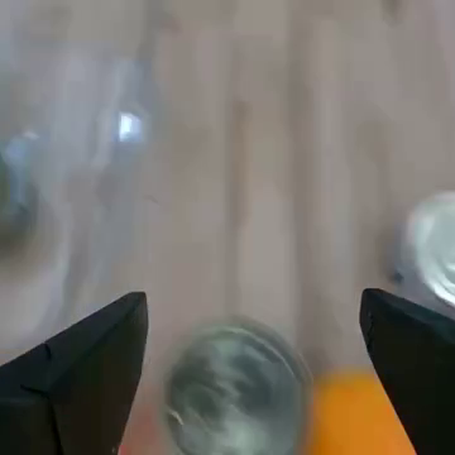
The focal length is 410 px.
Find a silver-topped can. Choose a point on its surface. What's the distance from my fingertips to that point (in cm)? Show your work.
Where the fingertips would meet: at (254, 304), depth ≈ 11.0 cm
Silver-topped can: at (231, 378), depth ≈ 22.7 cm
Forward = object depth − fingertip depth = 22.7 − 11.0 = 11.7 cm
Right of the fingertips ≈ -0.1 cm
Down from the fingertips ≈ 6.2 cm
Total distance = √(forward² + right² + down²) = √(11.7² + (-0.1)² + 6.2²) = 13.2 cm
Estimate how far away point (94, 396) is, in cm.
7.2
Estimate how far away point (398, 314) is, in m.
0.09
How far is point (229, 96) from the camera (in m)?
0.33
